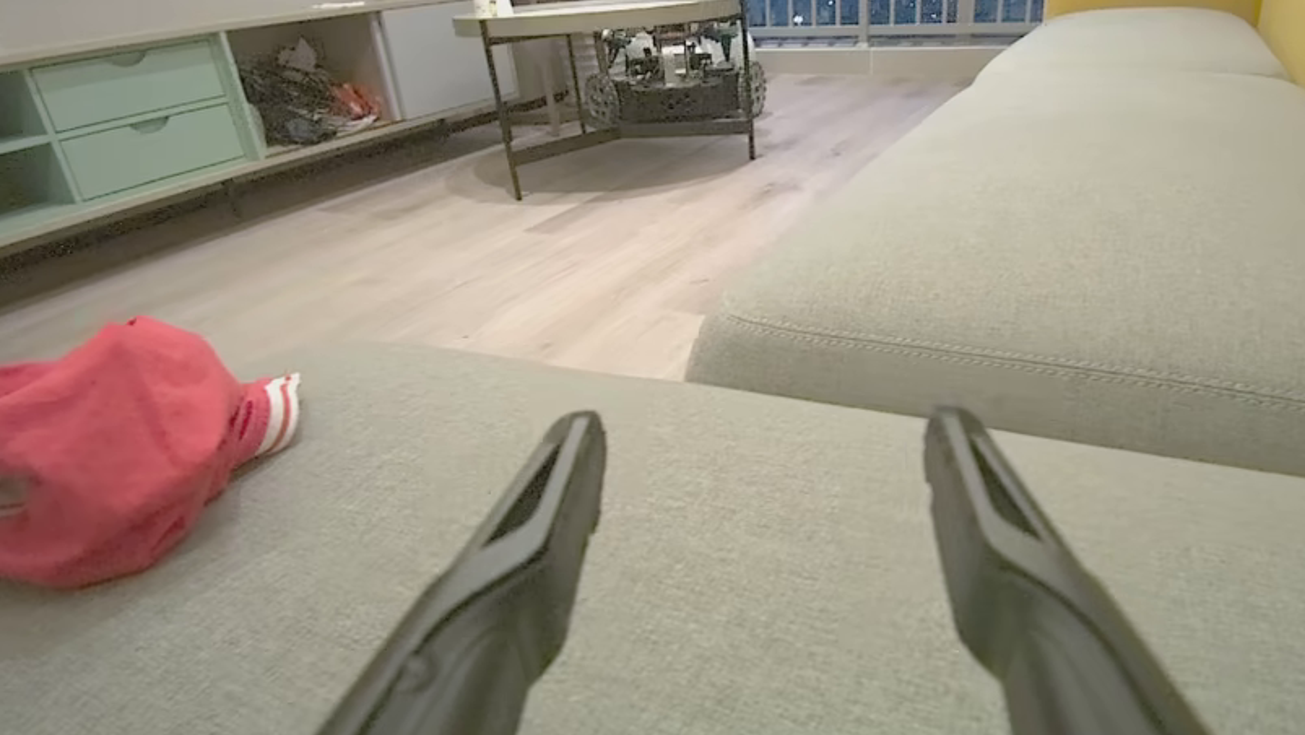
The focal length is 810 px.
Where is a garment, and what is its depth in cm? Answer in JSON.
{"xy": [46, 475], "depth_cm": 27.2}
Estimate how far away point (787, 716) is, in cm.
21.9
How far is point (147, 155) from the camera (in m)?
1.78
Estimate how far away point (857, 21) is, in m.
3.41
